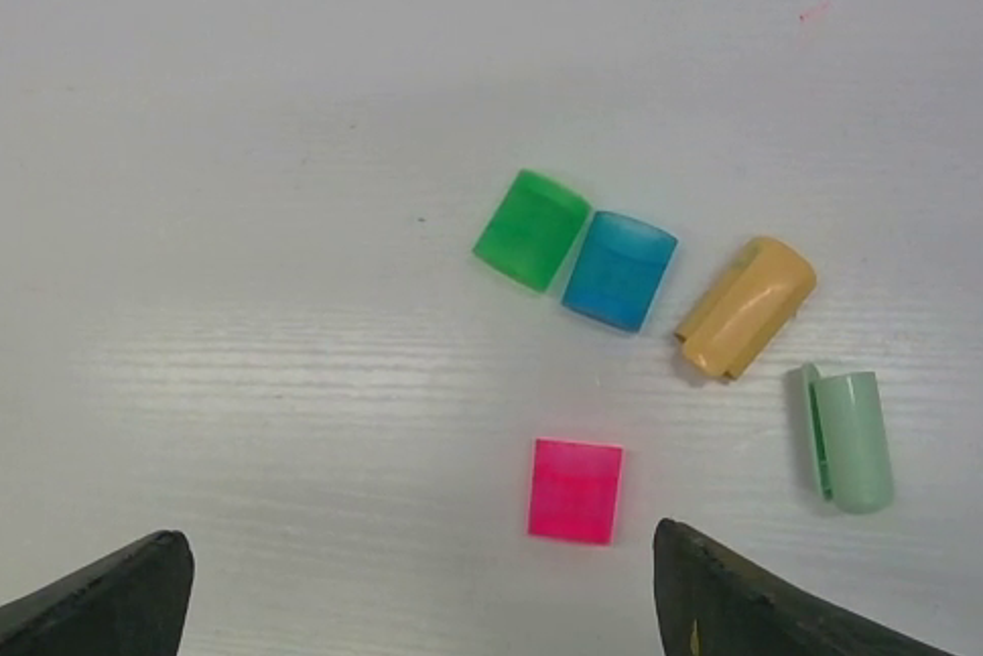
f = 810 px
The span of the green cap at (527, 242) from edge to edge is 26mm.
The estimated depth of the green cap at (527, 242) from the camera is 247mm.
